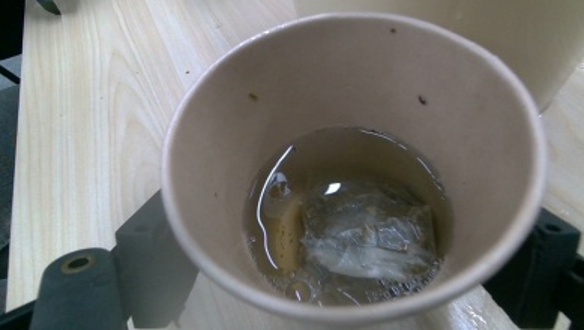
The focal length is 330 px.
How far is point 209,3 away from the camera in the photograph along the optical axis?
0.267m

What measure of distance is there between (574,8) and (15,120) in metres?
0.431

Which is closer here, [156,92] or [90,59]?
[156,92]

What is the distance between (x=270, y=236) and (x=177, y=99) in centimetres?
14.6

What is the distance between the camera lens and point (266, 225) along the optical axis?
0.293ft

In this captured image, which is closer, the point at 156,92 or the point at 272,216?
the point at 272,216

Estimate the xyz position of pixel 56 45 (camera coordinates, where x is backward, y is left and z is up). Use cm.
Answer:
(-27.1, 19.4, 9.9)

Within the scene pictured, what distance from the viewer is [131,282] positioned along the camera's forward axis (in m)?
0.064

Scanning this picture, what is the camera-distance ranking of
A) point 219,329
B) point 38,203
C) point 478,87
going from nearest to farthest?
1. point 478,87
2. point 219,329
3. point 38,203

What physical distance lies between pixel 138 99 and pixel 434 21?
18.1 centimetres

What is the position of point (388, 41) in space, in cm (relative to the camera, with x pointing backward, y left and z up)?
(-6.9, -2.1, 2.6)

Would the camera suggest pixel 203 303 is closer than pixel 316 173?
No

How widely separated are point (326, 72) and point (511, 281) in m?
0.063

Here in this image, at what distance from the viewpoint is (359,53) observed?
0.074 metres

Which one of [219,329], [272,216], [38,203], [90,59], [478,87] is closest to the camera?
[478,87]

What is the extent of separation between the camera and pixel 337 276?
0.082 m

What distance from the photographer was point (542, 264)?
2.48 inches

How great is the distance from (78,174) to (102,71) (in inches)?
3.66

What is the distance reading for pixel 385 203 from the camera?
0.089 metres

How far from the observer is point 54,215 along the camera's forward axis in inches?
6.66

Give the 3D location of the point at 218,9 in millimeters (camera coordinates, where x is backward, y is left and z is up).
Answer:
(-259, 58, 123)

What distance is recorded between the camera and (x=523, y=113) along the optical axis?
0.167ft
